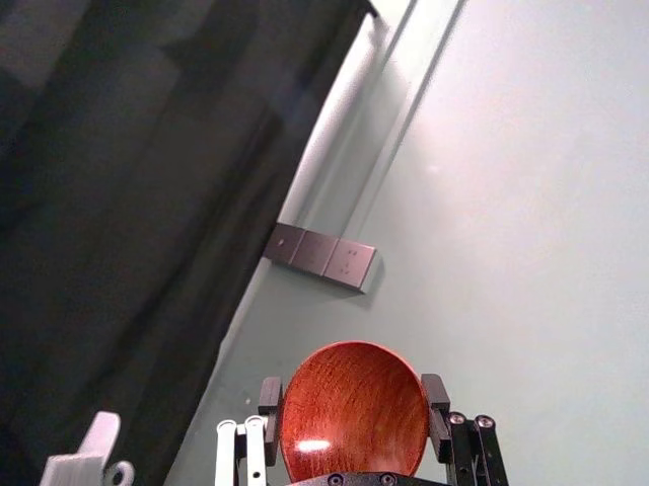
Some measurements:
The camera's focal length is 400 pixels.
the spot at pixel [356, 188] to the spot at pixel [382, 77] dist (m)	0.32
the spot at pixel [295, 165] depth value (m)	0.95
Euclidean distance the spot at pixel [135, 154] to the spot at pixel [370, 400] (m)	0.71
